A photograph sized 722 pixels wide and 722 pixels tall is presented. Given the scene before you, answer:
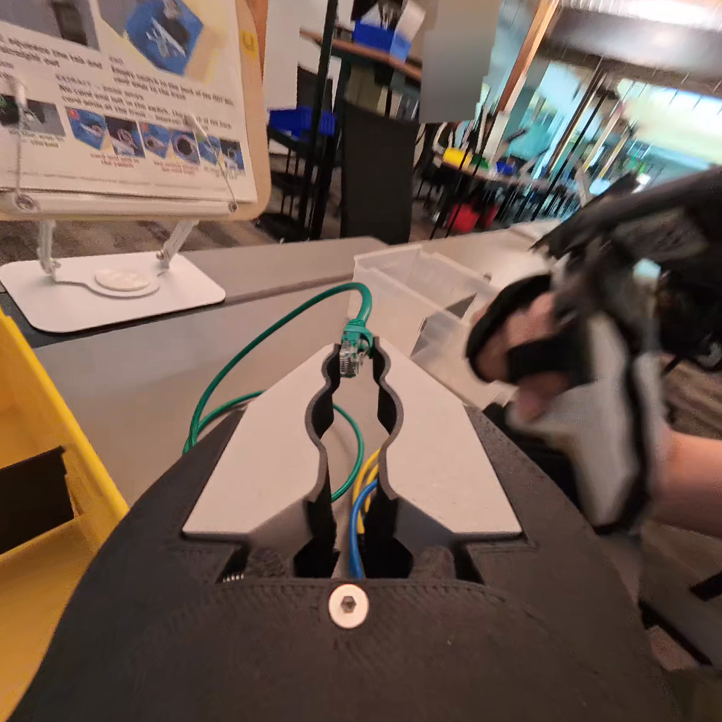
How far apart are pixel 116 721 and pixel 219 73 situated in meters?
0.515

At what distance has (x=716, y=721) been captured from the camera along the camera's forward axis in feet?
0.902

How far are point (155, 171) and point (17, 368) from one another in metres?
0.235

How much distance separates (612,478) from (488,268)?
3.647 feet

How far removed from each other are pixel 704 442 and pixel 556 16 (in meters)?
7.337

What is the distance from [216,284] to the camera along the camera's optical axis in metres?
0.526

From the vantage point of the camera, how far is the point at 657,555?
1.282 m

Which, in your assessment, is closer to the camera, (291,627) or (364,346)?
(291,627)

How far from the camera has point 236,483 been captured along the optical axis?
7.2 cm

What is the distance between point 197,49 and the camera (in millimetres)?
361

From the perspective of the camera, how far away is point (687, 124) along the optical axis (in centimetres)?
486.2

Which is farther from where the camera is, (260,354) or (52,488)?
(260,354)

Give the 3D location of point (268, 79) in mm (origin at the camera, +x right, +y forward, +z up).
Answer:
(-1162, 4358, 3527)

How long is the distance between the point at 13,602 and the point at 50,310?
1.027 ft

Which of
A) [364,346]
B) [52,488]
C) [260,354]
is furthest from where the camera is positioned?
[260,354]

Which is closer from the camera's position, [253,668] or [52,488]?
[253,668]

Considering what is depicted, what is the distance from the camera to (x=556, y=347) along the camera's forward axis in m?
0.191

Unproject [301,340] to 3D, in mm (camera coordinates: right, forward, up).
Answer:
(-85, 481, 27)

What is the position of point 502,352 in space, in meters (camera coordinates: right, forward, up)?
(0.101, 0.237, 0.005)

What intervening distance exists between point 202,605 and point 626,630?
6.4 centimetres

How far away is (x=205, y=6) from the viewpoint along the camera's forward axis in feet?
1.172

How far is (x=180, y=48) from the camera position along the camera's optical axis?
0.349 metres

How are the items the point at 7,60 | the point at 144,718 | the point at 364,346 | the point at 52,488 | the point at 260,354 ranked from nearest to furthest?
the point at 144,718 → the point at 364,346 → the point at 52,488 → the point at 7,60 → the point at 260,354
